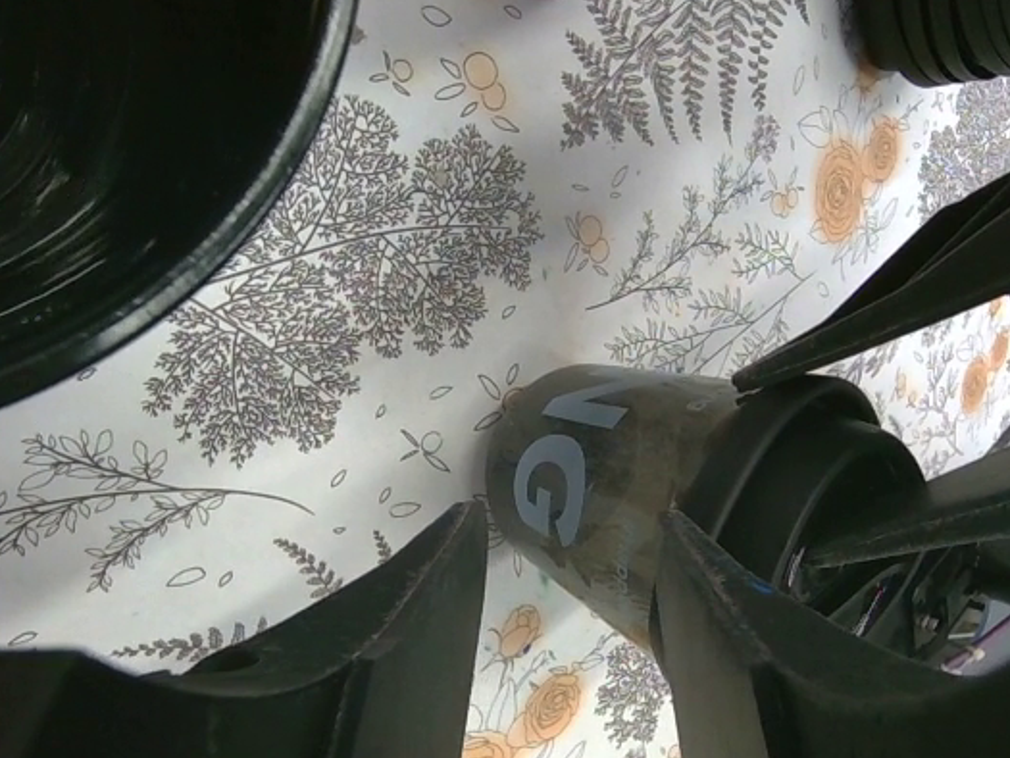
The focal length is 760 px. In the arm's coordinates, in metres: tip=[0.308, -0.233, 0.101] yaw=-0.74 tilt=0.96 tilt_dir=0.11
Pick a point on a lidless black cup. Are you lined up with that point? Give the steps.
Lidless black cup: pixel (601, 449)
Spot straight below the gripper: (366, 451)
Offset right in the image ≈ 0.031 m
Offset up in the image ≈ 0.006 m
Image right, in the arm's axes = (cos(yaw), sin(yaw)) = (cos(-0.74), sin(-0.74)) = (0.738, -0.674)
Image up, in the arm's axes = (-sin(yaw), cos(yaw)) = (0.674, 0.738)
Move = offset right * image right + offset up * image up = 0.031 * (0.738, -0.674) + 0.006 * (0.674, 0.738) = (0.027, -0.016) m
Target = tip + move = (0.308, -0.233) + (0.027, -0.016) = (0.335, -0.249) m
Distance to move = sqrt(0.027^2 + (-0.016)^2) = 0.031 m
Lined up (within 0.02 m)? 0.031 >= 0.02, so no
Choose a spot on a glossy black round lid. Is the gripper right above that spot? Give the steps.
Glossy black round lid: pixel (152, 97)
Spot straight below the gripper: (366, 451)
Offset right in the image ≈ -0.048 m
Offset up in the image ≈ 0.084 m
Image right, in the arm's axes = (cos(yaw), sin(yaw)) = (cos(-0.74), sin(-0.74)) = (0.738, -0.674)
Image up, in the arm's axes = (-sin(yaw), cos(yaw)) = (0.674, 0.738)
Move = offset right * image right + offset up * image up = -0.048 * (0.738, -0.674) + 0.084 * (0.674, 0.738) = (0.021, 0.094) m
Target = tip + move = (0.308, -0.233) + (0.021, 0.094) = (0.329, -0.139) m
Distance to move = sqrt(0.021^2 + 0.094^2) = 0.096 m
Lined up (within 0.02 m)? 0.096 >= 0.02, so no
